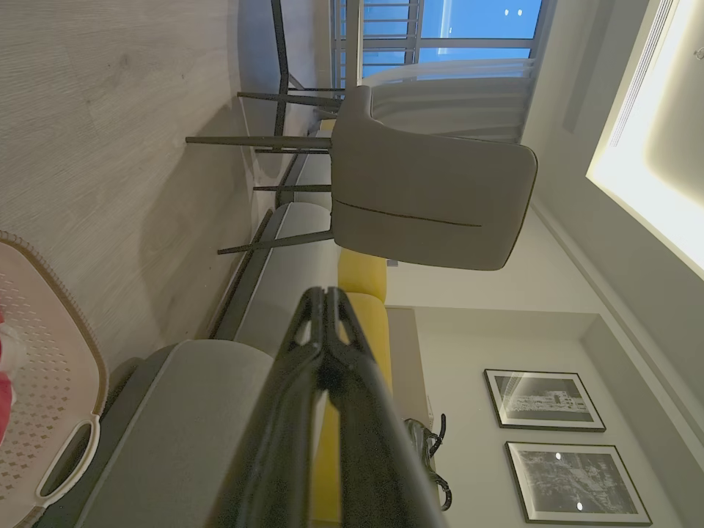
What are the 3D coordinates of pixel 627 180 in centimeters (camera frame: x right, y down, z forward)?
(201.5, -61.8, 263.7)

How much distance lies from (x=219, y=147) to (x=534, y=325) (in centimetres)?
248.1

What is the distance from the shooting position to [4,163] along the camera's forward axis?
17.81 inches

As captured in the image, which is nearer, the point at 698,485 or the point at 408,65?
the point at 698,485

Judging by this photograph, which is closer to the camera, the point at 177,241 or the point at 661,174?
the point at 177,241

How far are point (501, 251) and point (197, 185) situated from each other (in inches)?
35.23

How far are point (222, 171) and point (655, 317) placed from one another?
2.77 metres

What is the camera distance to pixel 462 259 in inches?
41.77

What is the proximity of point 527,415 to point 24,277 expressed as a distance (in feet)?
8.42

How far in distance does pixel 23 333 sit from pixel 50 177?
25.8 centimetres

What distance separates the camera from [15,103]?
1.514ft

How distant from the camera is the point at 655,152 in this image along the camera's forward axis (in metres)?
2.42

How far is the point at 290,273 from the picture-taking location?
1346 millimetres

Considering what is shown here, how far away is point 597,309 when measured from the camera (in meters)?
2.61

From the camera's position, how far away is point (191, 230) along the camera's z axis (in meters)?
1.00

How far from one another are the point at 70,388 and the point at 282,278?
2.879 ft

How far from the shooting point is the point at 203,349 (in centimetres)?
72.2

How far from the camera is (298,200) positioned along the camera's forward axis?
1881 mm

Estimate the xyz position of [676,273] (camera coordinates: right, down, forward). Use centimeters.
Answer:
(199.3, 6.1, 222.3)

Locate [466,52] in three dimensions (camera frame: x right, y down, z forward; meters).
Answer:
(1.111, -2.061, 3.409)

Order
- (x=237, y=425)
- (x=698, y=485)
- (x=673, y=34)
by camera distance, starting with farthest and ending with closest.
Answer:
1. (x=673, y=34)
2. (x=698, y=485)
3. (x=237, y=425)

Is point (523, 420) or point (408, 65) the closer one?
point (523, 420)

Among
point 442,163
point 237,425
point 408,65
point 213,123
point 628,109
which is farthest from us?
point 408,65
